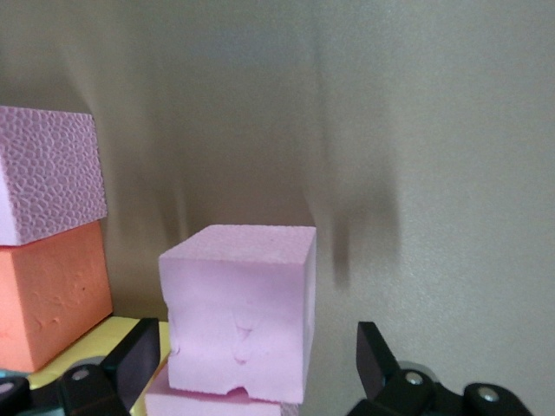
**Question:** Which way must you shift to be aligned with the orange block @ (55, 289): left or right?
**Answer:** left

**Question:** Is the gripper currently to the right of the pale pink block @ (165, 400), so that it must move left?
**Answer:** Yes

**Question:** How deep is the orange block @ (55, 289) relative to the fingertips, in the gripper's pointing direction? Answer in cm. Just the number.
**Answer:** 0.7

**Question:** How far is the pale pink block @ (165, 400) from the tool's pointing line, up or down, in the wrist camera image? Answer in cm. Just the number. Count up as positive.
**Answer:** -1.5

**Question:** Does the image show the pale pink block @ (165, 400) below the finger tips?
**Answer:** Yes

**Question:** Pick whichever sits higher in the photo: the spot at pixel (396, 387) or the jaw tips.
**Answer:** The jaw tips

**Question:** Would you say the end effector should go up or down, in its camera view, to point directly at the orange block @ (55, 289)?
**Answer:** up

